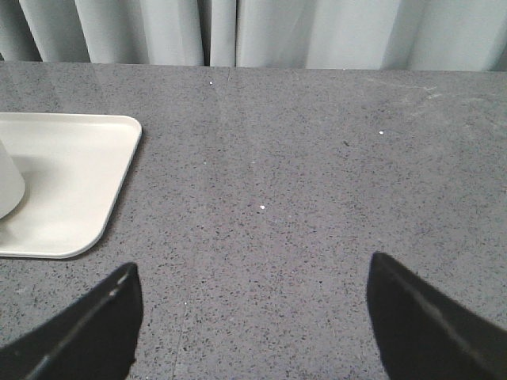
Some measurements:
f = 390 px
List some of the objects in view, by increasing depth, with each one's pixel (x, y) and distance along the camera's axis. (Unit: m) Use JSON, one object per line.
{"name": "white tray", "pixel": [74, 168], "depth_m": 0.461}
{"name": "white curtain", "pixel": [451, 35], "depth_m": 0.616}

